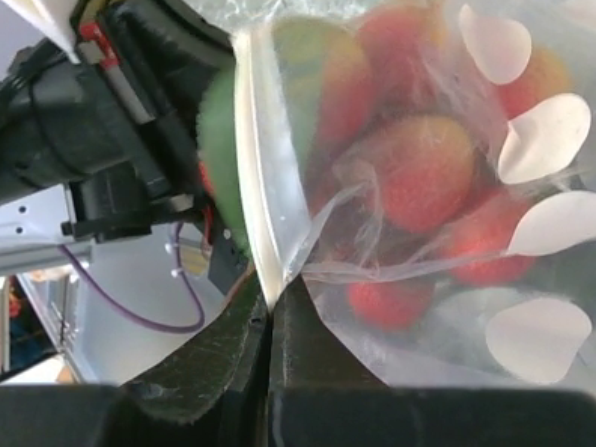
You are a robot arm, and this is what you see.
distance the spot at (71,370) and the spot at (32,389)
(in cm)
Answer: approximately 115.7 centimetres
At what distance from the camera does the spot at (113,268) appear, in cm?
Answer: approximately 86.7 centimetres
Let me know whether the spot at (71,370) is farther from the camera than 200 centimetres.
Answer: no
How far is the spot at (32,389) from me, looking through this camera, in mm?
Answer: approximately 34 millimetres
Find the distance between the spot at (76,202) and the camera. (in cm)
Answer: approximately 51.8 centimetres
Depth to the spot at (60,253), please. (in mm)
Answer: approximately 896 millimetres
